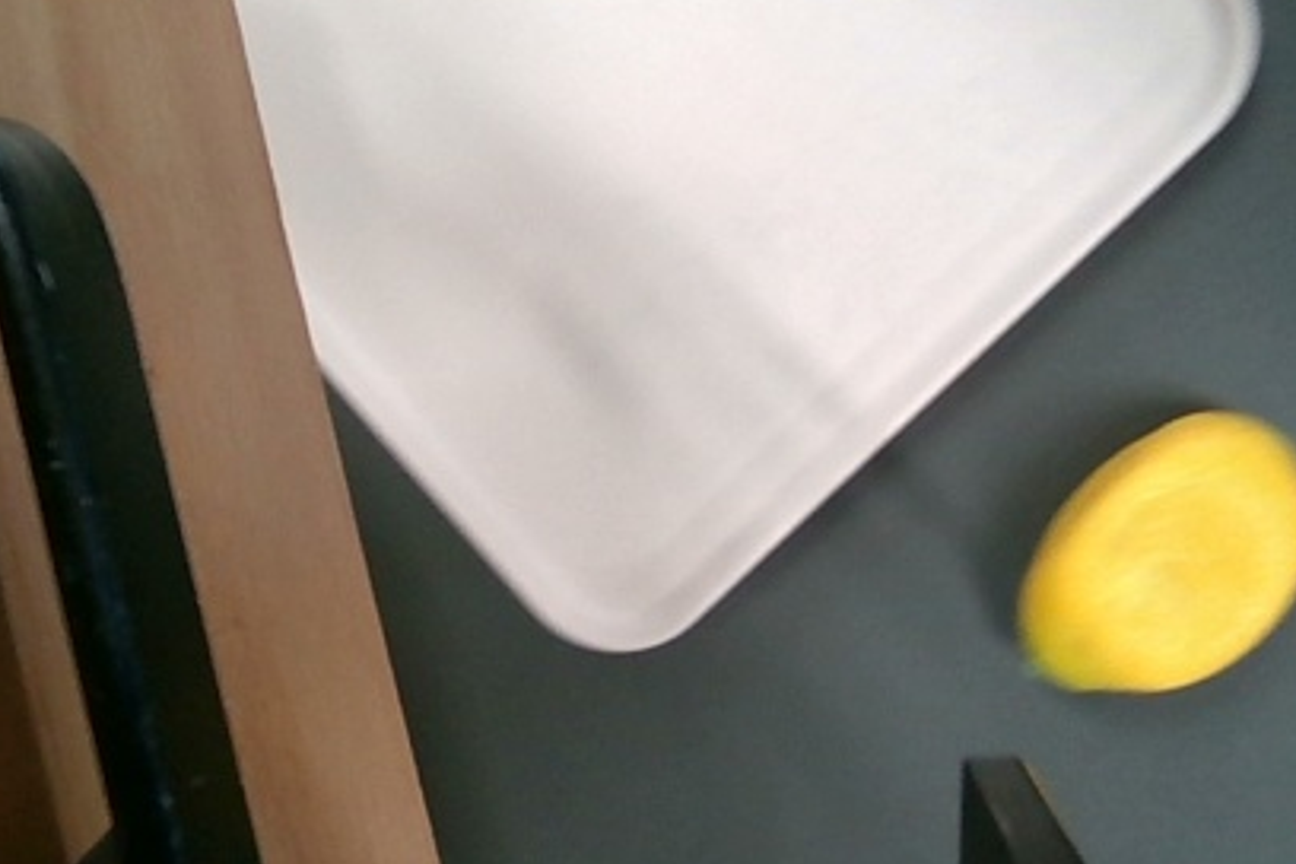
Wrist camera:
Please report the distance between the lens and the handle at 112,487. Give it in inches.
4.5 in
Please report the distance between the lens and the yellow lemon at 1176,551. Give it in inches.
11.6 in
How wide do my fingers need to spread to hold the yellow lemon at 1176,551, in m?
0.055 m
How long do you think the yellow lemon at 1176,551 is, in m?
0.084 m
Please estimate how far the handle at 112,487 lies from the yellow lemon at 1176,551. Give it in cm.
25.4 cm
